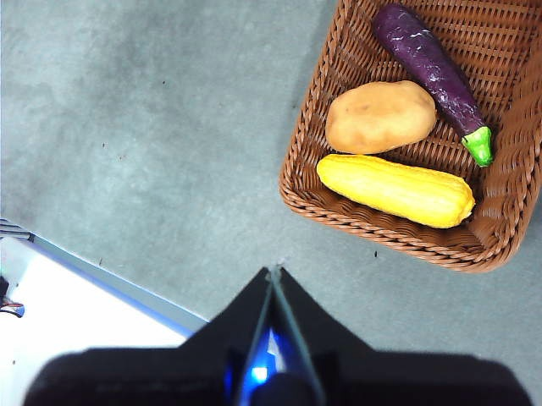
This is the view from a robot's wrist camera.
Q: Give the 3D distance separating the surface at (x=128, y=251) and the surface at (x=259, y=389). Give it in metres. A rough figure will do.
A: About 0.44 metres.
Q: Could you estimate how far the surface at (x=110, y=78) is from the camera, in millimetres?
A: About 531 millimetres.
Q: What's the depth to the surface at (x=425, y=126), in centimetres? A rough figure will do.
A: About 31 centimetres.
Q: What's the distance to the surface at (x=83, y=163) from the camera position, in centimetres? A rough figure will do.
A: About 53 centimetres.
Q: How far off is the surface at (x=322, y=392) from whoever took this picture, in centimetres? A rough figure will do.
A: About 7 centimetres.
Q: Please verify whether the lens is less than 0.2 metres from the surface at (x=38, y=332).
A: No.
